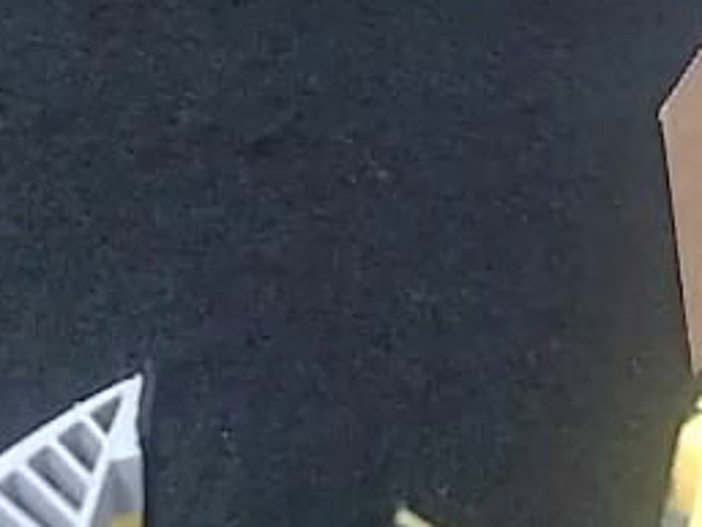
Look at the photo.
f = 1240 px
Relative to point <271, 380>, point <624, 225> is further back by 4.1 cm.
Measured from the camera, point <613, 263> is 24.5 cm away.
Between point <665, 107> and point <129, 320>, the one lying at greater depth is point <665, 107>.
